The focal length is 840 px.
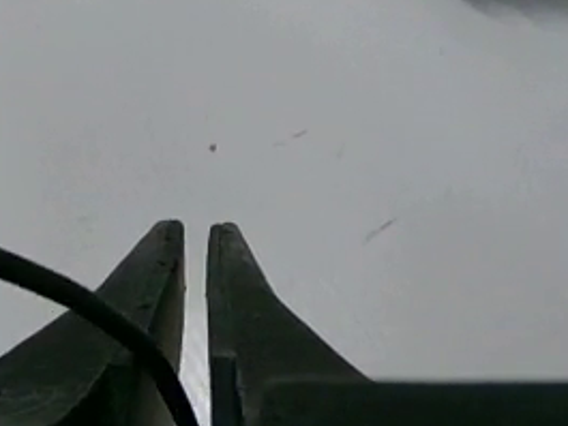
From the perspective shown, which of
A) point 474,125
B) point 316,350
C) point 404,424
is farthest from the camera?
point 474,125

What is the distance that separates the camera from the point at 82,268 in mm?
368

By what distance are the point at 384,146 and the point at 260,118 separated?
6.1 centimetres

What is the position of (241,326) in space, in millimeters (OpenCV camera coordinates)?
(-5, 12, 94)

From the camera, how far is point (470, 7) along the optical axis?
1.400ft

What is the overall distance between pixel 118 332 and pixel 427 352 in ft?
0.815

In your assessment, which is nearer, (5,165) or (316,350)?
(316,350)

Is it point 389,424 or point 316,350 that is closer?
point 389,424

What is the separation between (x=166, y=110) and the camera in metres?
0.413

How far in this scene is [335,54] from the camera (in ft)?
1.377

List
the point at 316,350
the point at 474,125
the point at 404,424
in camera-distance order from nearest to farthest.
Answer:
the point at 404,424, the point at 316,350, the point at 474,125

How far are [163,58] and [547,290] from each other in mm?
220

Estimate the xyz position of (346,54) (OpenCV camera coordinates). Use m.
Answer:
(0.031, -0.079, 0.419)

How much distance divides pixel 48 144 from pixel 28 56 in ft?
0.219

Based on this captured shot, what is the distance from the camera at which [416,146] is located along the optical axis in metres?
0.383

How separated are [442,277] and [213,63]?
16.4 centimetres

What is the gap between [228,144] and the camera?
0.397m

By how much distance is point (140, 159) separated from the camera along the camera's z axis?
0.398m

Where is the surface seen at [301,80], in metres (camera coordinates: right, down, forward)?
(0.008, -0.066, 0.413)

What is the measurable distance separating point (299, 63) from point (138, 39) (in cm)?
9.1

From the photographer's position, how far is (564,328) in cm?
32.8

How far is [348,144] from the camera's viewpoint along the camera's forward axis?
38.8 cm
